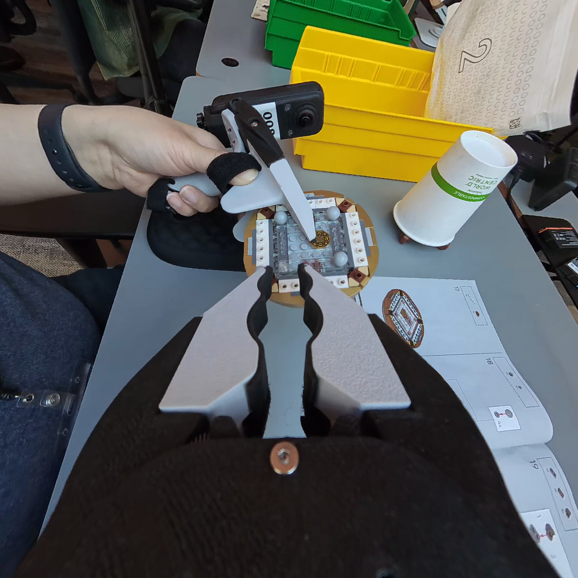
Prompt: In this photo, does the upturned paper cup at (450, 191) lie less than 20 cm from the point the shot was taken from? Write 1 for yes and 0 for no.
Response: 0

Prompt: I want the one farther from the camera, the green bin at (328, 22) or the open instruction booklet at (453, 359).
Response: the green bin

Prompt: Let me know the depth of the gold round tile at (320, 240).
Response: 18.0 cm

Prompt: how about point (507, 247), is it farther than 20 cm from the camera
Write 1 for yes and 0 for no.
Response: 1

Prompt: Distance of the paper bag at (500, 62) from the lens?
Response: 31.9 cm

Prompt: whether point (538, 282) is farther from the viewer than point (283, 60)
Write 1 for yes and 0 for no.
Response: 0

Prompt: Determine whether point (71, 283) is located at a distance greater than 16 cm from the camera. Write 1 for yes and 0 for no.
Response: 1

